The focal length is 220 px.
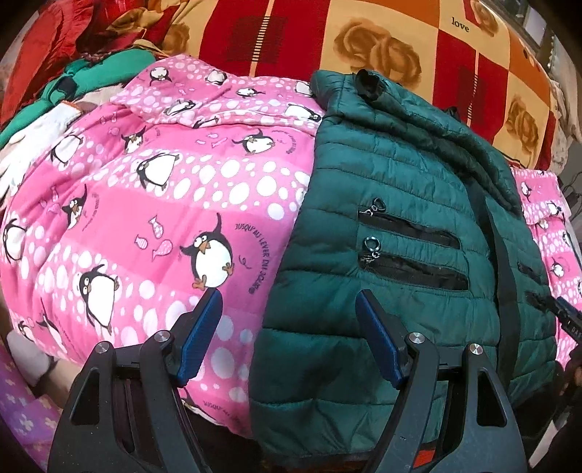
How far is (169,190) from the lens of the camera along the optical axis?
18.8cm

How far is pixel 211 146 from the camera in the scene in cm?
22.9

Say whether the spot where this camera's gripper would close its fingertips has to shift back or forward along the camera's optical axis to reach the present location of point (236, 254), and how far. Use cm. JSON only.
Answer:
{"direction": "forward", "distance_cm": 2.9}

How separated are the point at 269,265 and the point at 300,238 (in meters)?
0.029

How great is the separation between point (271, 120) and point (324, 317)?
0.242m

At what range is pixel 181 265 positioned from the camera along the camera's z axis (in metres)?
0.156

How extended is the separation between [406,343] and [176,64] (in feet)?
1.639

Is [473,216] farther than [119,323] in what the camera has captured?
Yes

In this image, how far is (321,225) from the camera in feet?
0.519

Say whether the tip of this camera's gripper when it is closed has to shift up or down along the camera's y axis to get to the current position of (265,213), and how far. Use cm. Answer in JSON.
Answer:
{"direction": "up", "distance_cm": 5.5}

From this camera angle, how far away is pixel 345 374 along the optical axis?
0.365ft

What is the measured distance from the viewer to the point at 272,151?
8.63 inches

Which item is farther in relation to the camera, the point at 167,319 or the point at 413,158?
the point at 413,158

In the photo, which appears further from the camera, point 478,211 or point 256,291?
point 478,211

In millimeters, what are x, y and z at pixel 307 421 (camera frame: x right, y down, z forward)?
(11, 106, 98)

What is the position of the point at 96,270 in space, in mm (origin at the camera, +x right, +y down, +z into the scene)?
(-167, 28, 141)

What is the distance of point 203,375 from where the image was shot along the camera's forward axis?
0.124 metres

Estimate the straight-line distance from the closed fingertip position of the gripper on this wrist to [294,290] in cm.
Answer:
0.6

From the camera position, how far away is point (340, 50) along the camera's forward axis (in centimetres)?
33.2

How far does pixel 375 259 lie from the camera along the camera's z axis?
151mm

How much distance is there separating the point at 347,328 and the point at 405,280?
58mm

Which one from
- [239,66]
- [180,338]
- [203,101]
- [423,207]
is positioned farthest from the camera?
[239,66]

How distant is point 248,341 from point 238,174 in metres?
0.144

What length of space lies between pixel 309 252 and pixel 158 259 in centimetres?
11.8

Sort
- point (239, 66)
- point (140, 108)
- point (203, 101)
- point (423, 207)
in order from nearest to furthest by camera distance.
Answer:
point (423, 207), point (140, 108), point (203, 101), point (239, 66)

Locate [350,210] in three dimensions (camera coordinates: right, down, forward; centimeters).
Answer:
(4.9, -2.2, 16.9)

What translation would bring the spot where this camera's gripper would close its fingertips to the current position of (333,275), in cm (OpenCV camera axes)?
(2.9, -1.1, 1.0)
